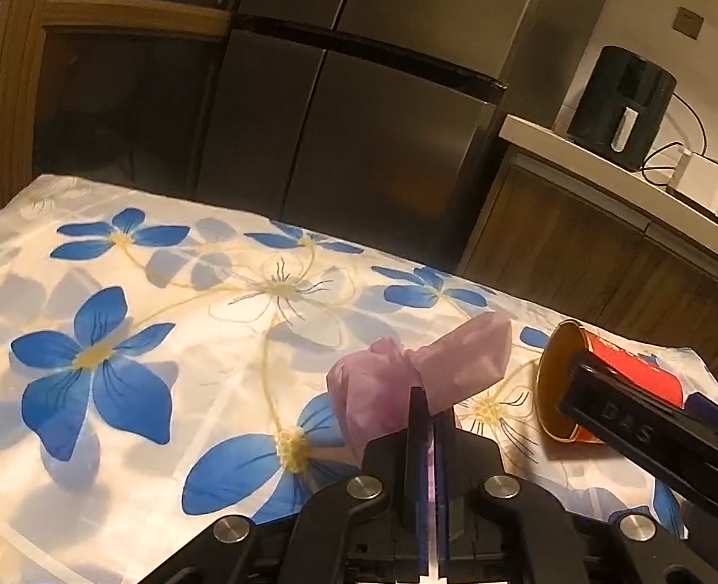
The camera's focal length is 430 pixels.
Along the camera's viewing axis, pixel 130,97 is 90.7 centimeters out.
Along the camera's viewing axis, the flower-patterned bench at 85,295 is 21.7 centimeters out.
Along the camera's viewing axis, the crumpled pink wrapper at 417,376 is 11.9 centimeters out.
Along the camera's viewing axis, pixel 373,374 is 13.3 centimeters out.
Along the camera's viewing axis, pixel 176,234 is 30.7 centimeters out.
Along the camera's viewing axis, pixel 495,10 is 58.5 centimeters out.
